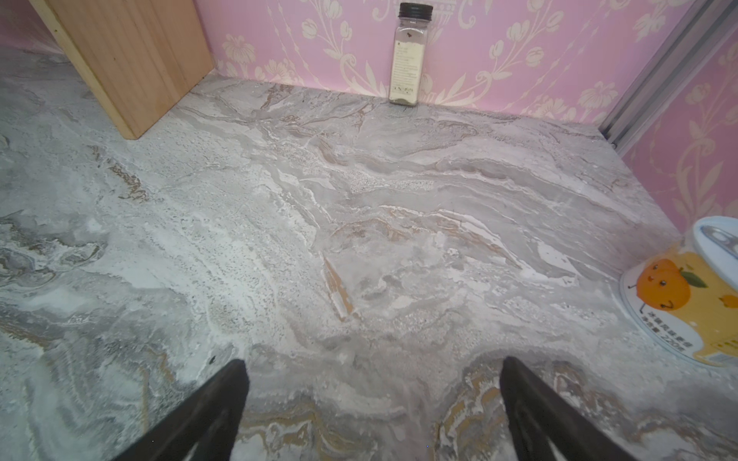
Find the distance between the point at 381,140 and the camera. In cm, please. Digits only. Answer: 32.1
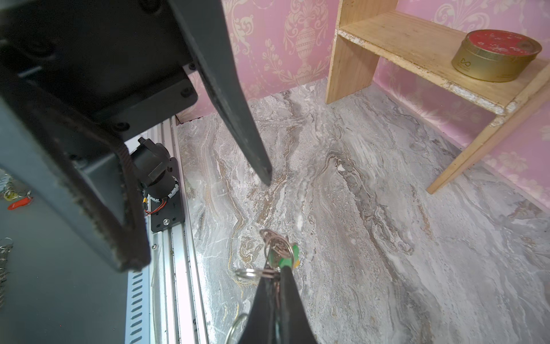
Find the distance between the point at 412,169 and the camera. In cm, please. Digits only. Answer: 48.8
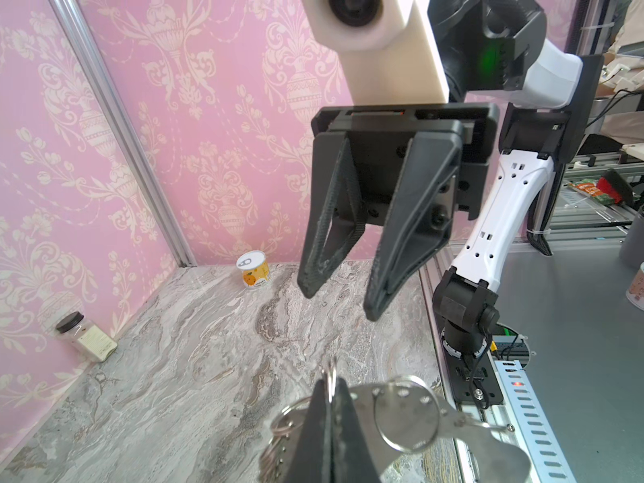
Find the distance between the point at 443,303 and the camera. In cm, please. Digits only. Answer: 41.8
